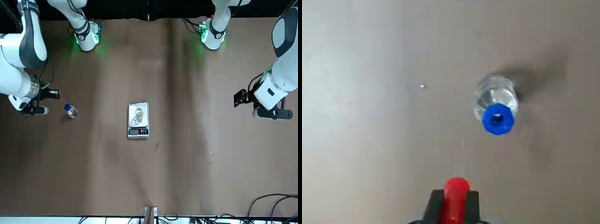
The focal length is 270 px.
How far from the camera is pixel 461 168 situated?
0.458 meters

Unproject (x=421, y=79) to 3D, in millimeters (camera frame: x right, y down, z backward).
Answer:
(-42, -48, -403)

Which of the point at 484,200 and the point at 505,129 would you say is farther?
the point at 484,200

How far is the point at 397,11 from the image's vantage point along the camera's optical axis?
14.53 inches

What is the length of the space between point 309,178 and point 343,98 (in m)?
0.173

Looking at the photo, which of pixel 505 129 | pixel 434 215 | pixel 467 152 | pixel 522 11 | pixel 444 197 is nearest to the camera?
pixel 434 215

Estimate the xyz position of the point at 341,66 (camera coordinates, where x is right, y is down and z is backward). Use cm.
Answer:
(-15.9, -6.6, -40.8)

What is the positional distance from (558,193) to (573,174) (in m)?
0.044

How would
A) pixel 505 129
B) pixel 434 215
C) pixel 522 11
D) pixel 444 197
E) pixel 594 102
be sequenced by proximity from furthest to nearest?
pixel 594 102 → pixel 522 11 → pixel 505 129 → pixel 444 197 → pixel 434 215

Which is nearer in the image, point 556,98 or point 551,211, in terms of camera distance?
point 556,98

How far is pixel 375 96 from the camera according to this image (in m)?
0.421

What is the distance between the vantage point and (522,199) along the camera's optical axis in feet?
1.545

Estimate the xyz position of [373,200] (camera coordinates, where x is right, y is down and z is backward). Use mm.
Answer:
(-138, 158, -501)

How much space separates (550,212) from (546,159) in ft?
0.374

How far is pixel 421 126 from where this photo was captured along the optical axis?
1.424 feet

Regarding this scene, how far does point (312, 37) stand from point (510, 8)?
27.9cm

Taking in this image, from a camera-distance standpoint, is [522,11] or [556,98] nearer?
[522,11]

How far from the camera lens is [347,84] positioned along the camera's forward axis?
16.44 inches

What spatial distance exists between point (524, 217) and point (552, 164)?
120 mm

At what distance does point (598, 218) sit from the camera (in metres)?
0.474

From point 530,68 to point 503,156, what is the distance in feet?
0.497

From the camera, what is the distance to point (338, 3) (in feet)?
1.224

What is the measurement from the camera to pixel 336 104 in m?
0.432
